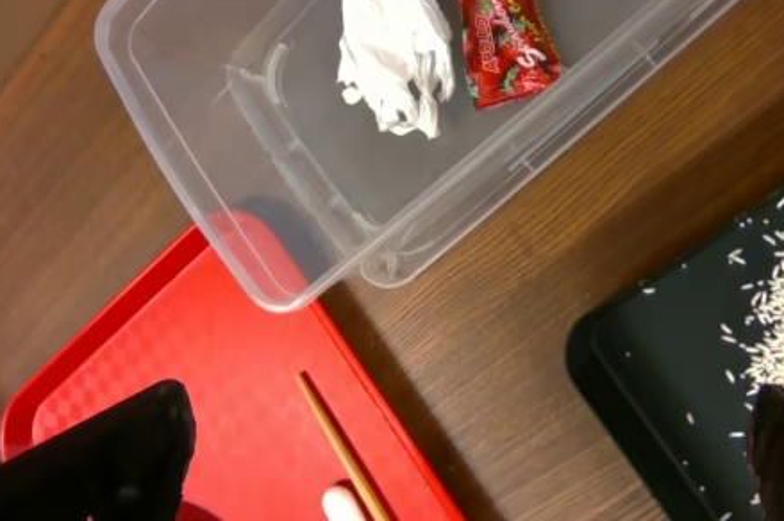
Q1. State the lateral offset of the red wrapper located at (508, 45) with respect to the gripper tips. Answer in cm.
A1. right: 1.9 cm

Q2. Vertically, in the gripper's view, how far is the white tissue located at (397, 31) from the jaws' center line (cm)?
A2. up: 2.3 cm

Q3. What up/down adjustment of the end effector, in its own frame, centers it on the red wrapper located at (508, 45) (cm)?
A3. up: 1.7 cm

Q4. How far are the fingers' ends from the black tray located at (650, 359) (cm)?
A4. 23.7 cm

Q5. Do we move right or left to line up with the white tissue located at (397, 31)?
A5. left

